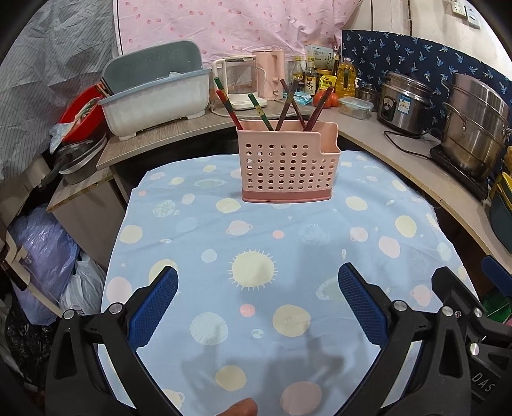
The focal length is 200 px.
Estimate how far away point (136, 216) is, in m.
0.357
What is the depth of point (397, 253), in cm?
27.5
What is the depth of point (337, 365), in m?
0.164
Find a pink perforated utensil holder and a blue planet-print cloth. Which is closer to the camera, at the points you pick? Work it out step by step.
Pink perforated utensil holder: pixel (288, 165), depth ≈ 33.2 cm
Blue planet-print cloth: pixel (258, 321), depth ≈ 21.8 cm
Compare the depths: 21.8 < 33.2
Closer to the camera: blue planet-print cloth
